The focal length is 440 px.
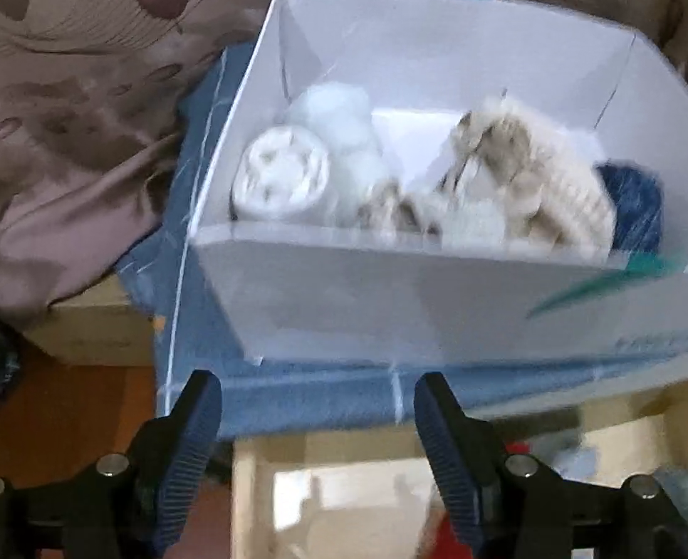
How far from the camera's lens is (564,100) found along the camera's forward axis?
32.7 centimetres

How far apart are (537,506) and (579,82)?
0.36 meters

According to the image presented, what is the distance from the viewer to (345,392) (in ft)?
0.76

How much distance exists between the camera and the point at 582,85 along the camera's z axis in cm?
31.1

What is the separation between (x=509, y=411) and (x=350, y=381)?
0.10 m

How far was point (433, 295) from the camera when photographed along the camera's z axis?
0.17 metres

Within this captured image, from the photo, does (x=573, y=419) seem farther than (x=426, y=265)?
Yes

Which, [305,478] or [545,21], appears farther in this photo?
[305,478]

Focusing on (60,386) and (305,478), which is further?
(60,386)

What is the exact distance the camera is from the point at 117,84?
1.340ft

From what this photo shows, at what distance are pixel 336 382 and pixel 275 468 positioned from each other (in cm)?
15.5

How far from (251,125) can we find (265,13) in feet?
0.90

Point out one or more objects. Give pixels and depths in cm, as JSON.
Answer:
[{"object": "white box", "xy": [464, 270], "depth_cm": 15.5}, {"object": "bundles", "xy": [508, 181], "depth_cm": 24.9}]

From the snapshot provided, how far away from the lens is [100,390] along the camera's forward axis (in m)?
0.68

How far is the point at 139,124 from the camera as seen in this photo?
1.585 ft

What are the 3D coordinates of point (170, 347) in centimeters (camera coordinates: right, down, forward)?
(-10.4, 4.2, 24.6)

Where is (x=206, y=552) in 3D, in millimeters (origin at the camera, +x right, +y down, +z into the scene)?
(-204, 427, 559)

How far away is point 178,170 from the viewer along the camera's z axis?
0.40 m
